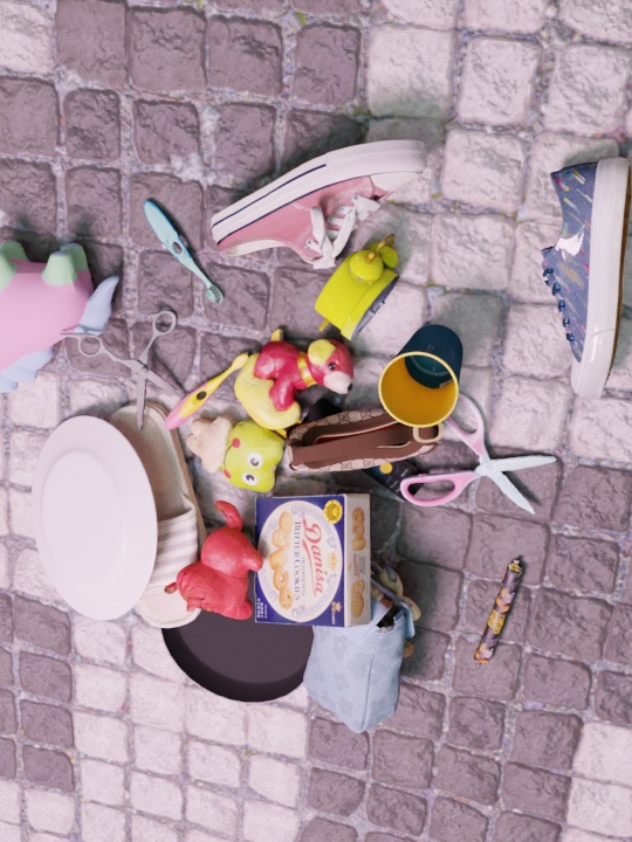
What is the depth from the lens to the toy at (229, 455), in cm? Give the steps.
Opposite edges: (186, 437), (279, 463)
True size across the line of sight ~ 11.1 cm
Size in the image = sqrt((279 - 186)**2 + (463 - 437)**2) = 97 px
Focal length ~ 1070 px
Depth = focal length * true size / size in the image = 1070 * 11.1 / 97 = 122.4 cm
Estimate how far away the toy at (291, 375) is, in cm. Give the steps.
Opposite edges: (236, 380), (353, 380)
True size across the line of sight ~ 12.7 cm
Size in the image = 353 - 236 = 117 px
Depth = focal length * true size / size in the image = 1070 * 12.7 / 117 = 116.1 cm
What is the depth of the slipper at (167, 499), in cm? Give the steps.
Opposite edges: (147, 401), (177, 627)
True size across the line of sight ~ 27.0 cm
Size in the image = sqrt((177 - 147)**2 + (627 - 401)**2) = 228 px
Depth = focal length * true size / size in the image = 1070 * 27.0 / 228 = 126.7 cm
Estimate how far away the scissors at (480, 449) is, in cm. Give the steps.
Opposite edges: (459, 395), (555, 462)
True size across the line of sight ~ 12.7 cm
Size in the image = sqrt((555 - 459)**2 + (462 - 395)**2) = 117 px
Depth = focal length * true size / size in the image = 1070 * 12.7 / 117 = 116.1 cm
